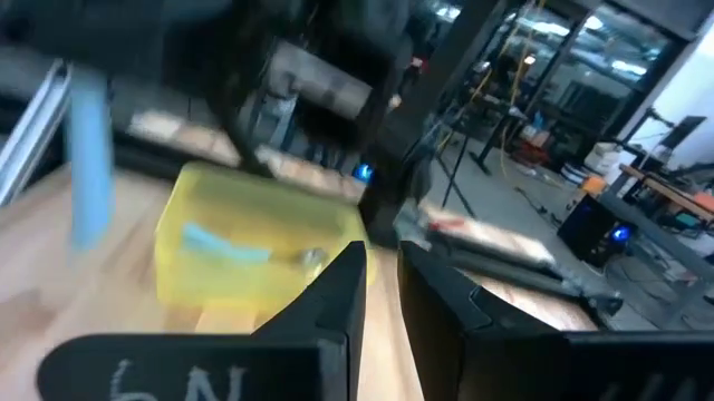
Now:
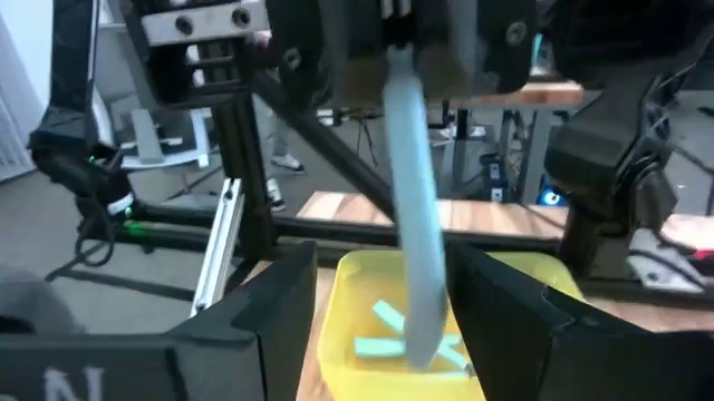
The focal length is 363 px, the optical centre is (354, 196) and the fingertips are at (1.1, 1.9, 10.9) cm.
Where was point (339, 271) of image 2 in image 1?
[180, 180]
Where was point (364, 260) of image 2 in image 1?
[202, 177]
